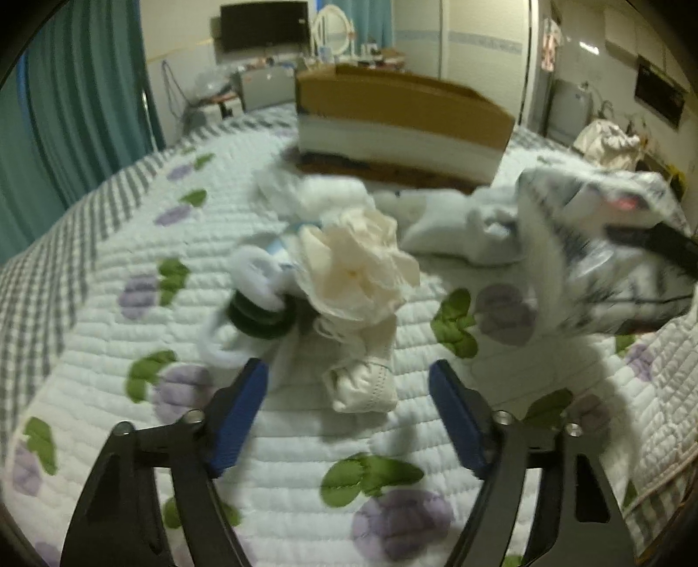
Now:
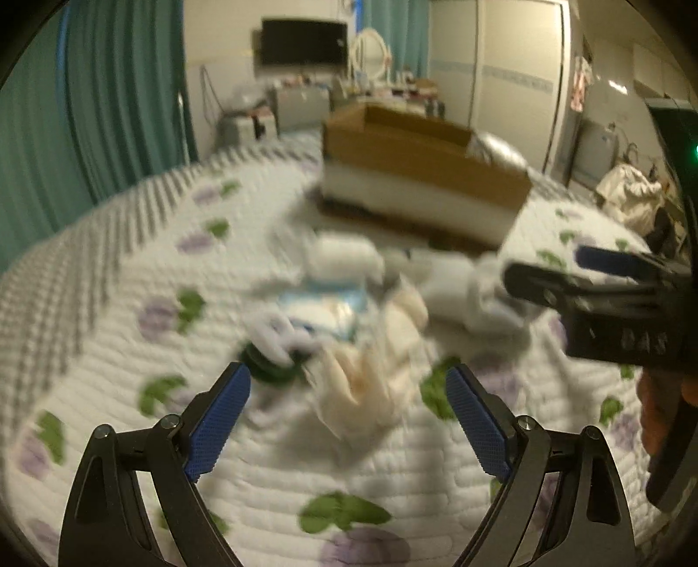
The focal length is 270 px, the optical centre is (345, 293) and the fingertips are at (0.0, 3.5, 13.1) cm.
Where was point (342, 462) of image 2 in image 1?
[360, 419]
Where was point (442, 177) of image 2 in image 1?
[420, 120]
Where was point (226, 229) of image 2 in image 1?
[204, 197]
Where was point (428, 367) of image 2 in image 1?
[436, 302]
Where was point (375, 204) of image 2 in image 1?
[357, 152]
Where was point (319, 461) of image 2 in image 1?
[334, 421]
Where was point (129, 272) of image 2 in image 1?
[107, 256]
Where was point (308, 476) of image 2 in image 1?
[324, 440]
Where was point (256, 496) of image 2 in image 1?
[269, 473]
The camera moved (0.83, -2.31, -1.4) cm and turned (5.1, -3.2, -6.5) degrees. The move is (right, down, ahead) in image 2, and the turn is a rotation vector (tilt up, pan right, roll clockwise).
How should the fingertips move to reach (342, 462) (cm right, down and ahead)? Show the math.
Same point in image 1: (360, 419)
Lens distortion: large, but it mostly cancels out here
Corrected for the turn = (360, 419) rotated by (-5.1, 3.2, 6.5) degrees = (360, 452)
Parallax in x = 360 − 342 = 18 px
Pixels from centre = 360 − 345 = 15 px
Depth = (focal length × move right − pixels from centre × move ahead) / parallax = (270 × 0.83 − 15 × (-1.4)) / 18 = (224.1 − (-21)) / 18 = 245.1 / 18 = 13.6 cm
Right of the camera ≈ -0.2 cm
Down from the camera ≈ 9.9 cm
Offset = (right, down, depth) − fingertips = (-0.2, 9.9, 13.6) − (0.0, 3.5, 13.1) = (-0.2, 6.4, 0.5) cm
Between the fingers? no
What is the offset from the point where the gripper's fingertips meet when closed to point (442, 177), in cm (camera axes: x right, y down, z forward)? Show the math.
Same point in image 1: (420, 120)
Lens distortion: too large to triangulate
Depth by eye ≈ 22.9 cm
Right of the camera ≈ 9.2 cm
Down from the camera ≈ -11.0 cm
Offset = (right, down, depth) − fingertips = (9.2, -11.0, 22.9) − (0.0, 3.5, 13.1) = (9.2, -14.5, 9.8) cm
Between the fingers? no
